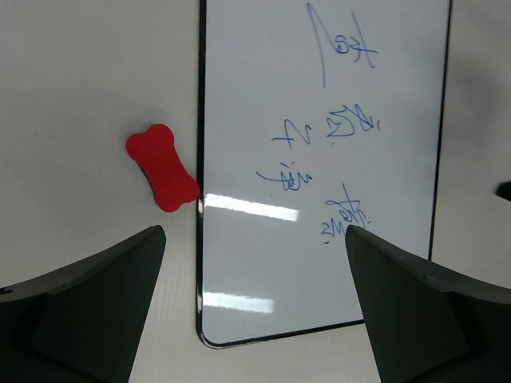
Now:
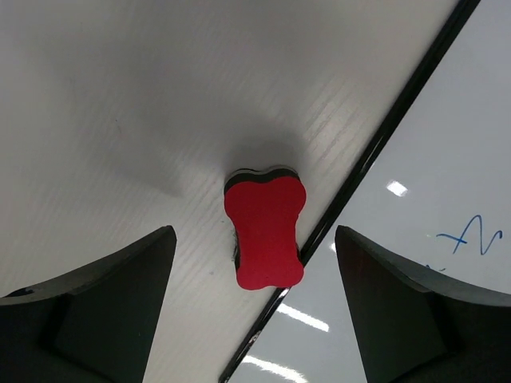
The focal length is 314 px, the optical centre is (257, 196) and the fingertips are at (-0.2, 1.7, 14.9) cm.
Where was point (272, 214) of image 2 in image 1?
[158, 151]
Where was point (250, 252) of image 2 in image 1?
[158, 182]
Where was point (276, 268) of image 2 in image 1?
[180, 188]
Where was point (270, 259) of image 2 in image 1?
[173, 183]
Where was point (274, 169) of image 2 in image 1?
[149, 127]
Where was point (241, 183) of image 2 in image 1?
[131, 137]
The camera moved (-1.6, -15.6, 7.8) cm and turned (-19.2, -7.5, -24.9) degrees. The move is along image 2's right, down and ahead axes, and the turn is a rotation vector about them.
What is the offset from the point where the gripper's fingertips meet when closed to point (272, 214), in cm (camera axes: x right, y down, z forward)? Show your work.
Match in image 1: (158, 151)
Lens distortion: small
Corrected for the turn = (158, 151) rotated by (19.2, 7.5, 24.9) degrees = (246, 5)
Disparity in y = 5 - 214 = -209 px
Pixels from centre = 5 - 196 = -191 px
Depth = (focal length * move down - pixels from centre * move ahead) / disparity = (314 * (-15.6) - (-191) * 7.8) / (-209) = (-4898.4 - (-1489.8)) / (-209) = -3408.6 / (-209) = 16.3 cm
Right of the camera = (x - centre x) * depth / focal length = (272 - 257) * 16.3 / 314 = 0.8 cm
Down from the camera = (y - centre y) * depth / focal length = (214 - 196) * 16.3 / 314 = 0.9 cm
Offset = (right, down, depth) - fingertips = (0.8, 0.9, 16.3) - (-0.2, 1.7, 14.9) = (1.0, -0.8, 1.4) cm
If I closed now, would that point be between the fingertips? maybe
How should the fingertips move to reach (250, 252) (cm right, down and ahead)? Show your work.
Match in image 1: (158, 182)
Lens distortion: small
Corrected for the turn = (158, 182) rotated by (19.2, 7.5, 24.9) degrees = (233, 41)
Disparity in y = 41 - 252 = -211 px
Pixels from centre = 41 - 196 = -155 px
Depth = (focal length * move down - pixels from centre * move ahead) / disparity = (314 * (-15.6) - (-155) * 7.8) / (-211) = (-4898.4 - (-1209)) / (-211) = -3689.4 / (-211) = 17.5 cm
Right of the camera = (x - centre x) * depth / focal length = (250 - 257) * 17.5 / 314 = -0.4 cm
Down from the camera = (y - centre y) * depth / focal length = (252 - 196) * 17.5 / 314 = 3.1 cm
Offset = (right, down, depth) - fingertips = (-0.4, 3.1, 17.5) - (-0.2, 1.7, 14.9) = (-0.2, 1.4, 2.6) cm
If I closed now, would that point be between the fingertips? no
